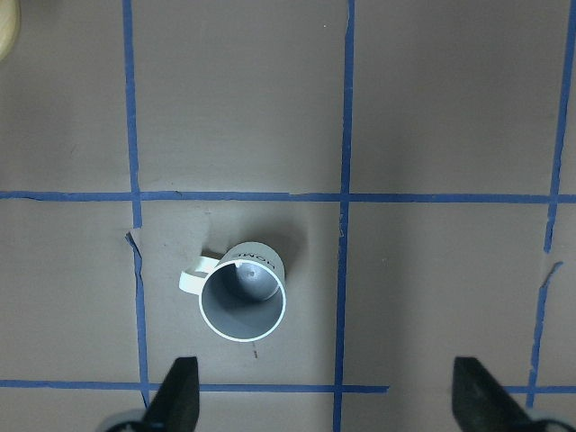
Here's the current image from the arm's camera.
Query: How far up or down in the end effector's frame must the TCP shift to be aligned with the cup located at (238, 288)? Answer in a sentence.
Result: The gripper's vertical error to the cup located at (238, 288), expressed in its own frame, is 6.3cm down.
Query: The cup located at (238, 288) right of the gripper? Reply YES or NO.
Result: NO.
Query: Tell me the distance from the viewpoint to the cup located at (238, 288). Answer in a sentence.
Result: Seen from the camera, the cup located at (238, 288) lies at a depth of 50.0cm.
